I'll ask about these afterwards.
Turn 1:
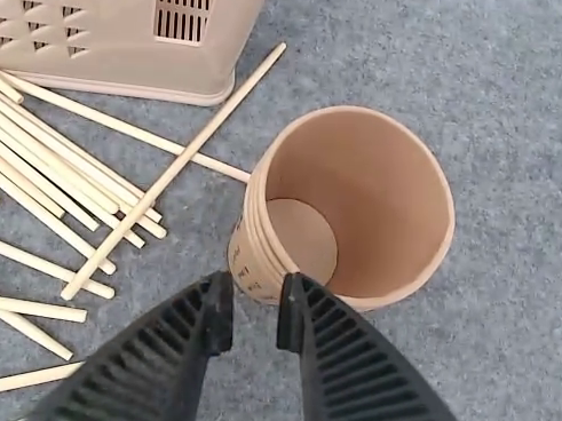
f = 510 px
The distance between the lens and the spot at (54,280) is 24.7 cm.
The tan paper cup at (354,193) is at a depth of 24.6 cm.
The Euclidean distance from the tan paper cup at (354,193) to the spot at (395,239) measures 3.4 cm.
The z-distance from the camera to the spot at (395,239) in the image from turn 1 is 22.2 cm.
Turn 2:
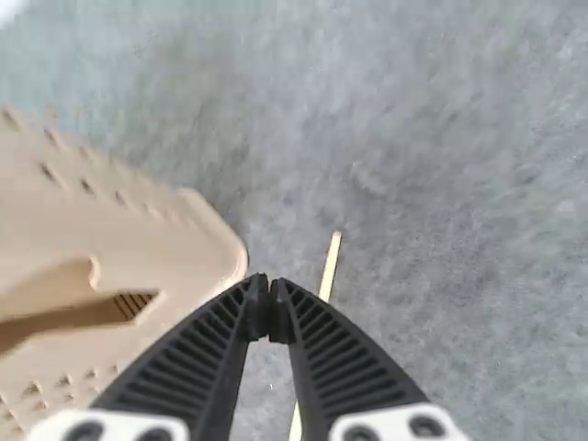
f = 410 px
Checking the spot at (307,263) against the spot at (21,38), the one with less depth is the spot at (307,263).
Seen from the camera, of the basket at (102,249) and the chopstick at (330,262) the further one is the chopstick.
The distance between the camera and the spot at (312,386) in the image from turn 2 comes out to 8.8 cm.
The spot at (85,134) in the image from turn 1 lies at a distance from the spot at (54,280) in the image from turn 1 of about 7.8 cm.
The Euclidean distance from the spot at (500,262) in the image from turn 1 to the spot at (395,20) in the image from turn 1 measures 17.7 cm.
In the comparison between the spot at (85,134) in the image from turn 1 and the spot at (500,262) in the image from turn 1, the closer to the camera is the spot at (85,134) in the image from turn 1.
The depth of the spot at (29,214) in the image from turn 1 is 25.3 cm.
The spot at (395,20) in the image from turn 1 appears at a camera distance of 35.7 cm.
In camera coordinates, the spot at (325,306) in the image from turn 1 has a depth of 12.5 cm.
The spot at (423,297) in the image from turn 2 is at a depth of 20.5 cm.
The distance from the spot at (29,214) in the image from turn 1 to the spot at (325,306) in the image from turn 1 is 18.7 cm.
